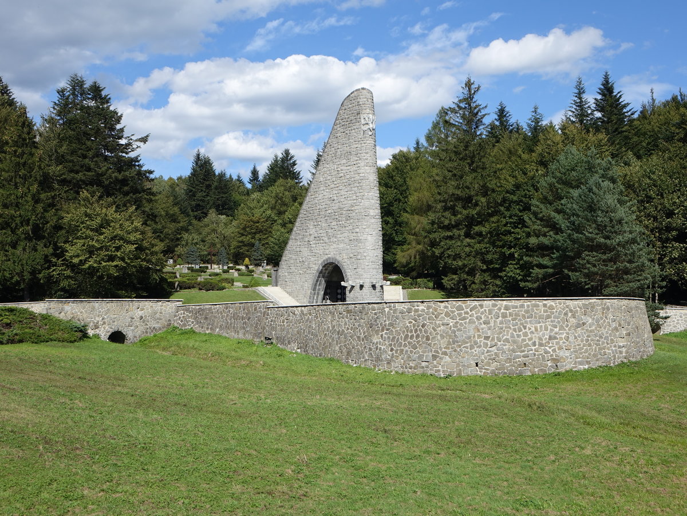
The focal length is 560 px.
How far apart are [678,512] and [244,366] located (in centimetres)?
1342

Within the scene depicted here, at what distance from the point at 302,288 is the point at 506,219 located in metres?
16.0

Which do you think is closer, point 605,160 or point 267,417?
point 267,417

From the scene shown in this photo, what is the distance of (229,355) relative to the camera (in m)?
20.3

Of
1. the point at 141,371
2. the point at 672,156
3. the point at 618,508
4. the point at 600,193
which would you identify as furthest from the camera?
the point at 672,156

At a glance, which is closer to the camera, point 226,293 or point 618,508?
point 618,508

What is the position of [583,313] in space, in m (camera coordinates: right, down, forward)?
(7.26, 1.67, 17.08)

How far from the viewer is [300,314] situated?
2097 cm

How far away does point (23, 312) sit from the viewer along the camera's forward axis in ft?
70.8

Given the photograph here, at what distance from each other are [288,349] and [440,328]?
6.50 metres

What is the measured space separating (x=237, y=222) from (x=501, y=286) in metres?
49.2

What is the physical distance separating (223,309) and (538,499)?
57.9 ft

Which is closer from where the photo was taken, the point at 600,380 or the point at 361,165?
the point at 600,380

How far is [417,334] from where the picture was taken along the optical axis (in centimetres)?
1756

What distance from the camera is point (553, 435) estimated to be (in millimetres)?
11148

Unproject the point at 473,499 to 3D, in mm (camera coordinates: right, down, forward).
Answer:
(1860, 3461, 8086)

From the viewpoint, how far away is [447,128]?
46.5 meters

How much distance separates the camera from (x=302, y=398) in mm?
13375

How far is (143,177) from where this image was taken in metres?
45.1

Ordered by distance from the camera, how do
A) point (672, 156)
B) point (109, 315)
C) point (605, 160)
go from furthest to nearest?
point (672, 156) > point (605, 160) > point (109, 315)

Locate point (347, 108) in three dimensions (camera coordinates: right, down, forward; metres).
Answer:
(0.22, -7.67, 28.88)

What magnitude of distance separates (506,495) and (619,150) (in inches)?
1850

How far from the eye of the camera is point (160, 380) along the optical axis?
48.2 ft
